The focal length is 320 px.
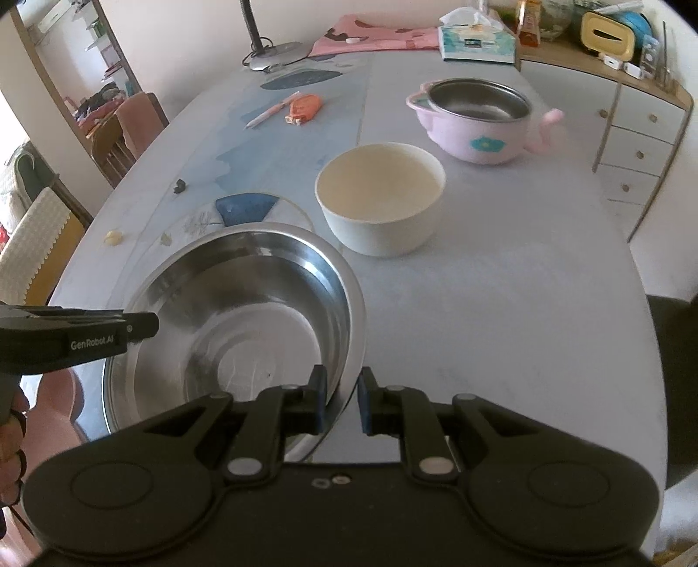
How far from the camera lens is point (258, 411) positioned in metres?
0.08

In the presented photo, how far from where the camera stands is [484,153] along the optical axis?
0.981ft

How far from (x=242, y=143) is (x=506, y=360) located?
471mm

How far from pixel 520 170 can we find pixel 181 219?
0.43 m

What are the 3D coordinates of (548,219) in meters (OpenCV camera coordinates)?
(0.210, -0.080, 0.276)

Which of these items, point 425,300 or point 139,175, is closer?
point 425,300

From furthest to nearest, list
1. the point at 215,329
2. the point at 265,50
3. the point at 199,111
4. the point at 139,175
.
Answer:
the point at 265,50 > the point at 199,111 > the point at 139,175 > the point at 215,329

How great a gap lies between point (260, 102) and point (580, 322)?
0.64 meters

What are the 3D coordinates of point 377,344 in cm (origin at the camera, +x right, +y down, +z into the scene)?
(2.6, 3.6, 24.6)

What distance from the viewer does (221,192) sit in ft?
1.29

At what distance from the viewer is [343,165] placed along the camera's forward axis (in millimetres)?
288

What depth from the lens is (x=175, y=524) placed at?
3.7 centimetres

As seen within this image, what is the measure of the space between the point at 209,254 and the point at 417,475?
18.3 cm

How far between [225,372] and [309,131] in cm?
38.3

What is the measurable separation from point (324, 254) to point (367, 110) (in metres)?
0.39

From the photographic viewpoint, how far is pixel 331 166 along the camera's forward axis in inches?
11.14

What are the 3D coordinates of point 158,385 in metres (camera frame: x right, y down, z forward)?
(-0.116, 0.055, 0.176)

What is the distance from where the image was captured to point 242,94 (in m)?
0.59

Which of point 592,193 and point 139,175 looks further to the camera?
point 139,175

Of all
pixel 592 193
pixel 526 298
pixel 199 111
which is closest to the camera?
pixel 526 298

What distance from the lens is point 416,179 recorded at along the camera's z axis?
0.952 feet

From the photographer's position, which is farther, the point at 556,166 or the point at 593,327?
the point at 556,166

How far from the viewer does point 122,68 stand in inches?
71.57
